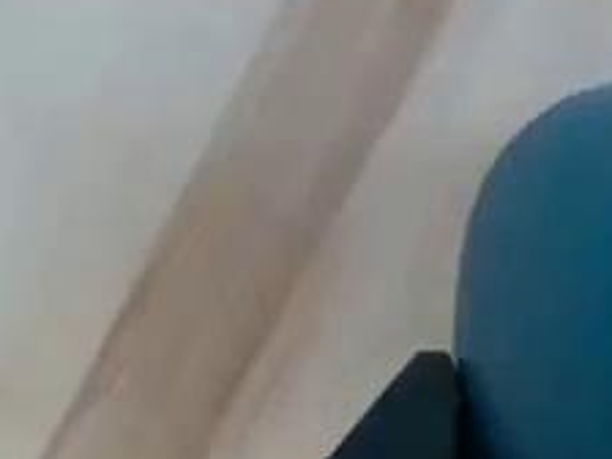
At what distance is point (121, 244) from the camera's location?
0.17m

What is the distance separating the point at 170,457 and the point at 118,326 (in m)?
0.03

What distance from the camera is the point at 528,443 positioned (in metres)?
0.08

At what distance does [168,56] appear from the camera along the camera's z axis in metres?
0.17

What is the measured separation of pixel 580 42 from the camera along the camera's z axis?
18.0 centimetres

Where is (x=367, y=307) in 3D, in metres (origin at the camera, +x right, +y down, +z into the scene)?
(0.013, 0.016, 0.176)

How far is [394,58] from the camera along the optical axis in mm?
177

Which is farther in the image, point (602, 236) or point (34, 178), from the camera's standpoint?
point (34, 178)

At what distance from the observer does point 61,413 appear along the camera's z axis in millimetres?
172

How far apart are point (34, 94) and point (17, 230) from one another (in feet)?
0.09

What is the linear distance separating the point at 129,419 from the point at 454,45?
9.8 cm

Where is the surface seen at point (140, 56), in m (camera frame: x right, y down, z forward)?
(-0.031, -0.033, 0.173)

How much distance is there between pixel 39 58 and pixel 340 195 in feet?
0.20

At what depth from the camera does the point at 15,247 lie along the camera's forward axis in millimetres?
171

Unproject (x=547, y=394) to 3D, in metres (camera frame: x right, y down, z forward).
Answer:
(0.021, 0.014, 0.076)

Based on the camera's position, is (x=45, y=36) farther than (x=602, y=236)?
Yes

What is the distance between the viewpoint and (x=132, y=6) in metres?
0.17

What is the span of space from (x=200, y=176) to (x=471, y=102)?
0.06 meters

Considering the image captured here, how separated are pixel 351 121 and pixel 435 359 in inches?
3.25

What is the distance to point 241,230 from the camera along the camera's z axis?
6.87 inches

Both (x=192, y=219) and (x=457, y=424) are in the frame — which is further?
(x=192, y=219)
